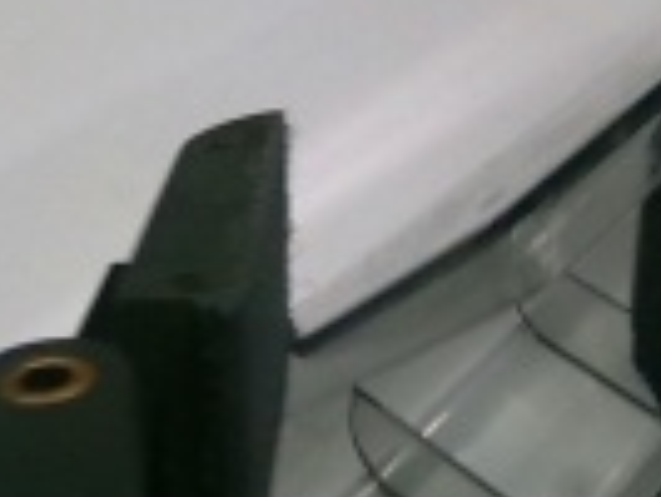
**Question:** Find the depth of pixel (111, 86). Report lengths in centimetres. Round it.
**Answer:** 34 centimetres

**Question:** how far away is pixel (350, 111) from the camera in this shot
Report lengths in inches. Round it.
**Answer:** 13 inches

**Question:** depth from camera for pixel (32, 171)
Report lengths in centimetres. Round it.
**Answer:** 31 centimetres

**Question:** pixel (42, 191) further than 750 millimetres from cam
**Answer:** no

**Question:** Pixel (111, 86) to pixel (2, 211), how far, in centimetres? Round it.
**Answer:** 6 centimetres

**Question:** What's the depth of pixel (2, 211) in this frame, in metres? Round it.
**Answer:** 0.30 metres

